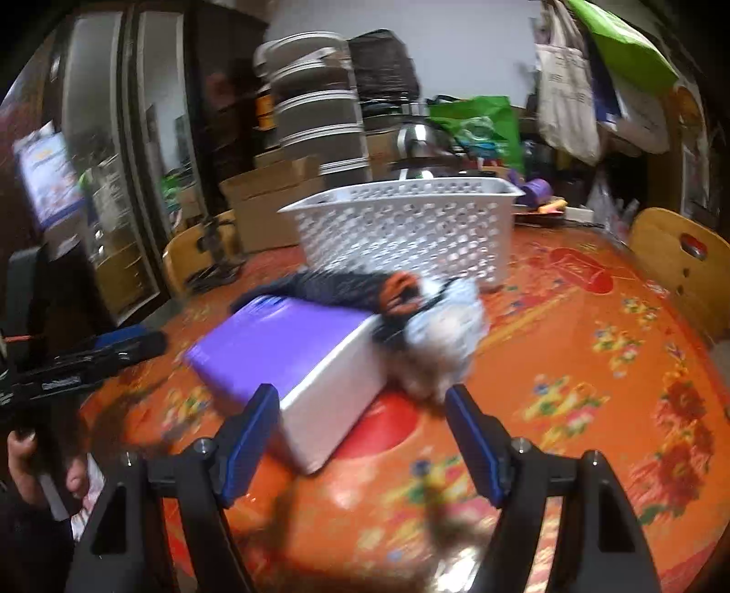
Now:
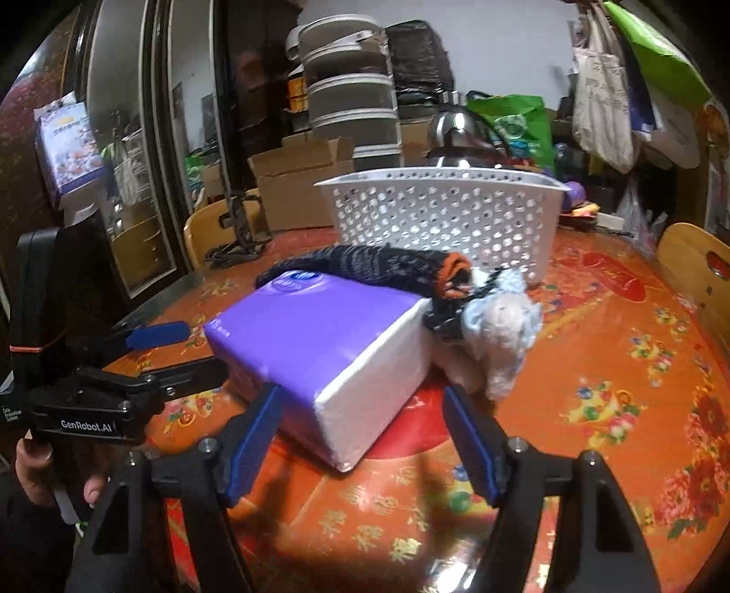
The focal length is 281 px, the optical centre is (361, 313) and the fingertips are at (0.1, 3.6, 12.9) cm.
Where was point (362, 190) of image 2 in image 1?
[323, 213]
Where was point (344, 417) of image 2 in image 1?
[306, 423]
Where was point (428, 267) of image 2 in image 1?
[376, 287]
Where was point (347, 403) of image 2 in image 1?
[307, 411]
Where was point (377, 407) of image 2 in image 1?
[337, 413]
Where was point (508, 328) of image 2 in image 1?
[448, 338]
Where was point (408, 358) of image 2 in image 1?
[362, 369]
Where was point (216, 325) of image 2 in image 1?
[198, 351]
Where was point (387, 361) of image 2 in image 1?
[341, 372]
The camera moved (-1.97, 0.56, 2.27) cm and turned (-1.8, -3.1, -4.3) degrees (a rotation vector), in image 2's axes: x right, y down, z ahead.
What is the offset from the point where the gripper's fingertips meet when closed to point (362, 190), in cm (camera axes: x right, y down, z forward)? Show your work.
In image 1: (323, 213)
Lens distortion: too large to triangulate
Depth ≈ 29.7 cm
Right of the camera ≈ 0.0 cm
Down from the camera ≈ -13.9 cm
Offset = (right, down, depth) - fingertips = (0.0, -13.9, 29.7) - (0.1, 3.6, 12.9) = (-0.1, -17.5, 16.8) cm
If I closed now, would that point be between the fingertips? no
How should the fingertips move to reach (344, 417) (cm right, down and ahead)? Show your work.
In image 1: (306, 423)
Lens distortion: too large to triangulate
Depth ≈ 11.9 cm
Right of the camera ≈ -0.8 cm
Down from the camera ≈ 4.6 cm
Offset = (right, down, depth) - fingertips = (-0.8, 4.6, 11.9) - (0.1, 3.6, 12.9) = (-0.9, 1.0, -1.0) cm
If I closed now, would that point be between the fingertips? yes
